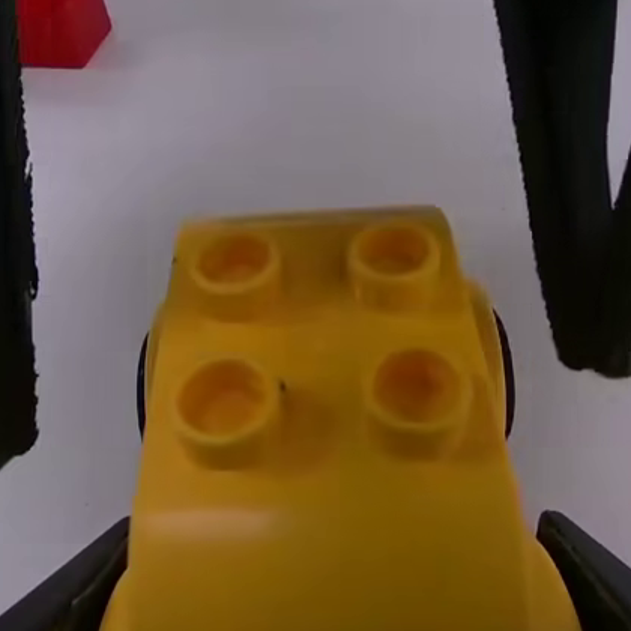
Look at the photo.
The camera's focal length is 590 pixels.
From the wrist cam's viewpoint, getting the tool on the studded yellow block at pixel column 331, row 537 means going up.
